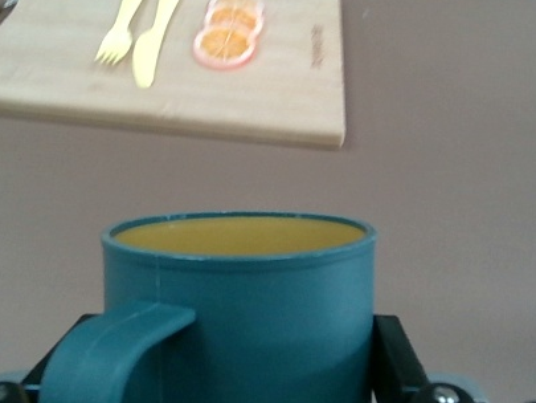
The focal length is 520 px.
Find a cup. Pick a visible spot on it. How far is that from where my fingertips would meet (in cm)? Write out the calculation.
Where the fingertips would meet: pixel (239, 351), depth: about 16.4 cm
Cup: pixel (224, 355), depth: about 10.8 cm
Forward = object depth - fingertip depth = 10.8 - 16.4 = -5.6 cm
Right of the fingertips: about 0.0 cm
Down from the fingertips: about -2.0 cm
Straight-line distance = sqrt(forward^2 + right^2 + down^2) = sqrt((-5.6)^2 + 0.0^2 + (-2.0)^2) = 5.9 cm
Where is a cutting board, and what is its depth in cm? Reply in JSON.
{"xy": [33, 68], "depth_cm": 43.8}
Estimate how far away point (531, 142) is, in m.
0.442
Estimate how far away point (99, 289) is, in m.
0.317
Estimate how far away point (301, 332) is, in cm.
11.2
